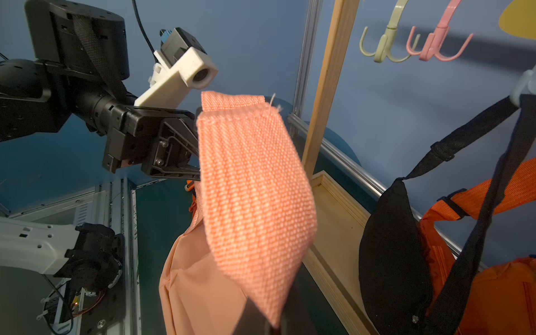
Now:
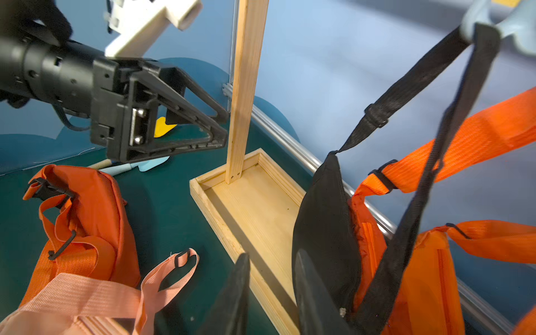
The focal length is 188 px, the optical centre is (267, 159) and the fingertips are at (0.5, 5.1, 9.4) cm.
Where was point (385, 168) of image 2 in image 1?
[454, 195]
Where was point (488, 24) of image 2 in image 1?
[532, 94]
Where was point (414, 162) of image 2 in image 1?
[482, 192]
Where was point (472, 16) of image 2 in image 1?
[518, 90]
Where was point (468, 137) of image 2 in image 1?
[531, 176]
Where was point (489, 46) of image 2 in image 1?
[534, 111]
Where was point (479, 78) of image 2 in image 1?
[529, 134]
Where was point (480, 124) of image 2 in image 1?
out of view
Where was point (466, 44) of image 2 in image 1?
[516, 108]
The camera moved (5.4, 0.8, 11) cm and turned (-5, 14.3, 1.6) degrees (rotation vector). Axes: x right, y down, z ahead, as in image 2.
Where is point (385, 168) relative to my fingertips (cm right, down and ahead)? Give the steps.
In image 1: (454, 195)
Lens distortion: small
Corrected for the turn = (454, 195) rotated by (5, -14.3, -1.6) degrees = (377, 170)
Shift in x = 377 - 385 = -8 px, too small to triangulate
Estimated depth ≈ 27.9 cm
Right of the camera = (x - centre x) · depth / focal length = (385 - 267) · 27.9 / 188 = 17.5 cm
Down from the camera = (y - centre y) · depth / focal length = (168 - 159) · 27.9 / 188 = 1.3 cm
From the fingertips = (right, down, depth) - fingertips = (17.5, 1.3, 27.9) - (0.5, 5.1, 9.4) = (17.0, -3.8, 18.5) cm
Between the fingers? no
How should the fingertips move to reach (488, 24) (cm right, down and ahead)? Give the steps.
In image 1: (532, 94)
Lens distortion: small
Corrected for the turn = (532, 94) rotated by (5, -14.3, -1.6) degrees = (430, 88)
Shift in y = 88 - 24 = 64 px
Pixels from centre = 88 - 159 = -71 px
Depth = (focal length · move down - pixels from centre · move ahead) / shift = (188 · 0.8 - (-71) · 11) / 64 = (150.4 - (-781)) / 64 = 931.4 / 64 = 14.6 cm
Right of the camera ≈ 17.2 cm
Down from the camera ≈ -9.8 cm
From the fingertips = (right, down, depth) - fingertips = (17.2, -9.8, 14.6) - (0.5, 5.1, 9.4) = (16.7, -14.9, 5.2) cm
Between the fingers? no
